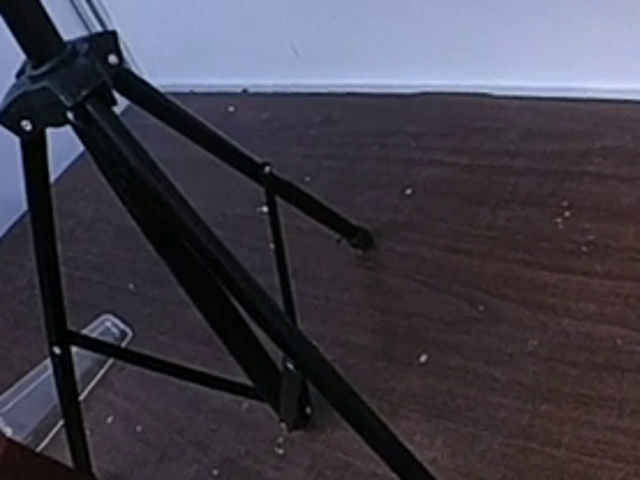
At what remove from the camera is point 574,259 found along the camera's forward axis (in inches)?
20.56

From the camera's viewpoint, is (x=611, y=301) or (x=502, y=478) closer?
(x=502, y=478)

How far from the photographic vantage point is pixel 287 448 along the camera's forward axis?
1.653ft

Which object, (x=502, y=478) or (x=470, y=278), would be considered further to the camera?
(x=470, y=278)

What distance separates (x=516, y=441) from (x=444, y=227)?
205 millimetres

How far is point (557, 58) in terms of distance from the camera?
65.9cm

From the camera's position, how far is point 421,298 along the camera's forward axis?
21.90 inches

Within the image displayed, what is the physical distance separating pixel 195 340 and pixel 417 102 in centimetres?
31.2

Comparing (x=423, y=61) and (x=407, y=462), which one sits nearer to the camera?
(x=407, y=462)

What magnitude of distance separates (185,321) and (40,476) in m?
0.319

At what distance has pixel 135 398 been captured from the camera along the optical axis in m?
0.596

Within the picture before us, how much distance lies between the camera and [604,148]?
1.932ft

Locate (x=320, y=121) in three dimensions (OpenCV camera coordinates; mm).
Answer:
(0, -119, 784)

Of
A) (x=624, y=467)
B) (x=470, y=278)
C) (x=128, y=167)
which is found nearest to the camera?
(x=128, y=167)

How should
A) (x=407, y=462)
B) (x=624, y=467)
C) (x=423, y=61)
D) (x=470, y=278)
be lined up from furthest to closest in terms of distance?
(x=423, y=61), (x=470, y=278), (x=624, y=467), (x=407, y=462)

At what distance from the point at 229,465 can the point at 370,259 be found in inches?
7.65

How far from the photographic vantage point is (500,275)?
539mm

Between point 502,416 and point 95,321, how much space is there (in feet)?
1.278

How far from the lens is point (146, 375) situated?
2.005 ft

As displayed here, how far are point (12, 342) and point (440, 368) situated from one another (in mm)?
431

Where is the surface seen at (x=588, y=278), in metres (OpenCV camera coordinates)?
(0.179, 0.027, 0.505)

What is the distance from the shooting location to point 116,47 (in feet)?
1.173

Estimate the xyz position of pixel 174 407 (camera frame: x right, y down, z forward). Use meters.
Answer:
(-0.109, 0.125, 0.573)
